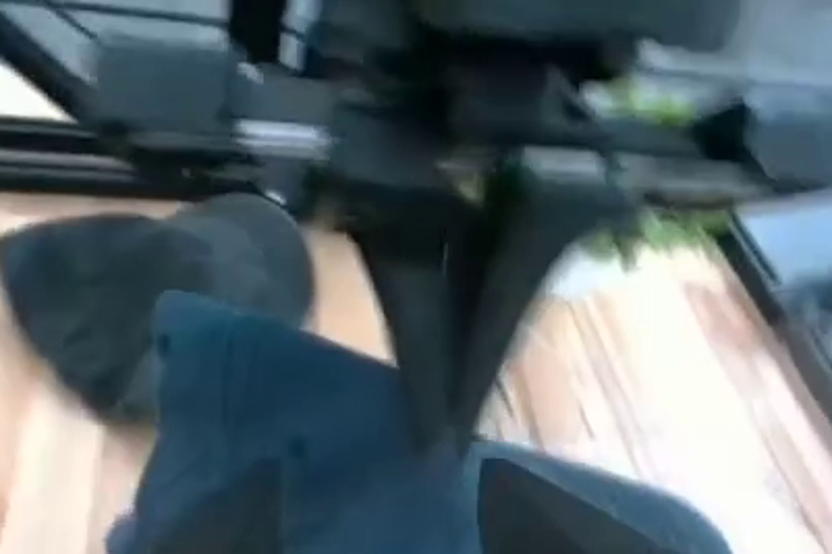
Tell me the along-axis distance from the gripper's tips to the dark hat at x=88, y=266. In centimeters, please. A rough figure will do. 32 cm.
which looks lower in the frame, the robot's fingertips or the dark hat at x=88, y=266 The robot's fingertips.
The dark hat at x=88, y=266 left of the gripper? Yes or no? Yes.
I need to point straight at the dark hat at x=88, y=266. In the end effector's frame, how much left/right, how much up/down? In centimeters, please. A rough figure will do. 16 cm left / 3 cm down.
